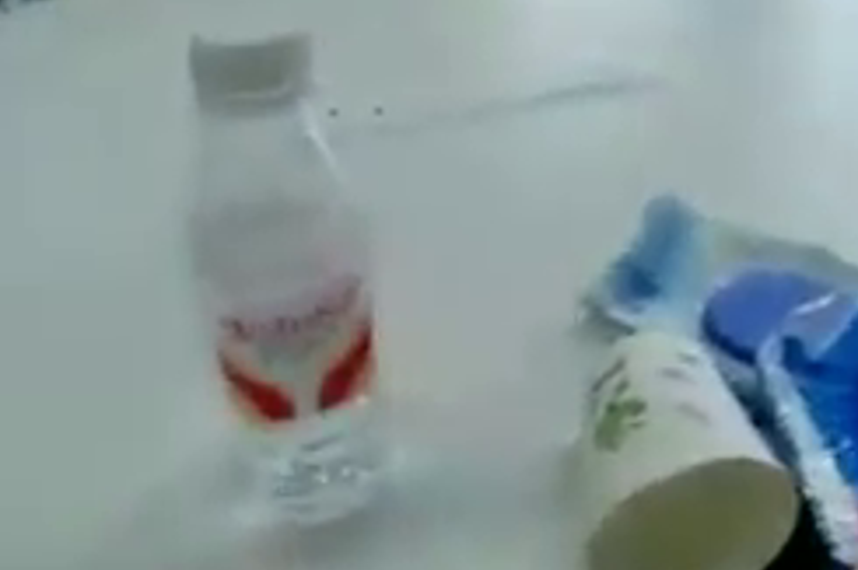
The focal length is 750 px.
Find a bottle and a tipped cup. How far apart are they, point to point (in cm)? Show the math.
Bottle: pixel (281, 305), depth: about 19.0 cm
Tipped cup: pixel (681, 463), depth: about 20.6 cm
Offset across the image: about 11.8 cm
Depth offset = 20.6 - 19.0 = 1.6 cm
Distance = sqrt(offset across the image^2 + depth offset^2) = sqrt(11.8^2 + 1.6^2) = 11.9 cm
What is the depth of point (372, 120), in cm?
51.1
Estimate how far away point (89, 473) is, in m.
0.266
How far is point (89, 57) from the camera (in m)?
0.619
